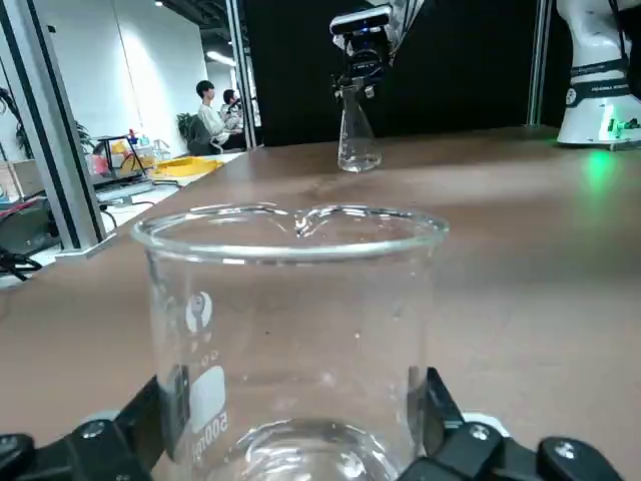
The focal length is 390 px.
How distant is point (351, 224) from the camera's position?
0.751 ft

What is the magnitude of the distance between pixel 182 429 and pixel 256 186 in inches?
28.68

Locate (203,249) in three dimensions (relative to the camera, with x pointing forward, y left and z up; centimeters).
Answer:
(11.6, 3.5, -0.1)

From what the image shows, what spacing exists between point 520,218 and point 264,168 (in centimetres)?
73.1

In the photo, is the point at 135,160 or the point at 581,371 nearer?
the point at 581,371

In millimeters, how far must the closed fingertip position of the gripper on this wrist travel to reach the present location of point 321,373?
30

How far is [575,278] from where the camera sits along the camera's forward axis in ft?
1.076

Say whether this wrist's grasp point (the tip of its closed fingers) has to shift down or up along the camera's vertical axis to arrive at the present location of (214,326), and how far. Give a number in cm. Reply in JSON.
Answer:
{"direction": "up", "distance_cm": 2.5}

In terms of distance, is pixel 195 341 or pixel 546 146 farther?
pixel 546 146

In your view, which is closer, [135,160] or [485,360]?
[485,360]

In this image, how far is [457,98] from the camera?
5.120 ft

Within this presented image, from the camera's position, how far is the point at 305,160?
114.2 centimetres

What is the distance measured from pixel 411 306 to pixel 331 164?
2.994 ft

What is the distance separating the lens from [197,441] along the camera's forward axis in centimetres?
12.6

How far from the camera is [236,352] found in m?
0.125

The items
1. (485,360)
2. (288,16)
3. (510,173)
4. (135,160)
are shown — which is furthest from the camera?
(288,16)

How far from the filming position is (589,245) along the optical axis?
15.30 inches

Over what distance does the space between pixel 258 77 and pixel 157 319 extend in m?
1.579

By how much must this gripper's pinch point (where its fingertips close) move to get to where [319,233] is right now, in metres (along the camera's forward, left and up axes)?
(0.061, -0.007, 0.057)

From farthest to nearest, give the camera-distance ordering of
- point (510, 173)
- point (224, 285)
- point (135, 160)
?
point (135, 160) > point (510, 173) > point (224, 285)

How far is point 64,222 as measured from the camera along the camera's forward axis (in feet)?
1.597

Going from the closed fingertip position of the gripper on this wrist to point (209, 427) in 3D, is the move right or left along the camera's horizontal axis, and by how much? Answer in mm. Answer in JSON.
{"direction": "left", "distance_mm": 28}

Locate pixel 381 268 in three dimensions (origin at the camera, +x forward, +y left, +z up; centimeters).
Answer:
(12.8, -1.9, -0.7)

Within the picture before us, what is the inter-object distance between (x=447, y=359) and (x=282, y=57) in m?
1.512

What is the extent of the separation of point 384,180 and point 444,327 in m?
0.534

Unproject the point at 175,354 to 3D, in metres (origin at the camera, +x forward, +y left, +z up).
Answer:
(0.126, 0.048, -0.035)

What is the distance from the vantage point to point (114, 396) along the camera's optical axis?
23.7 centimetres
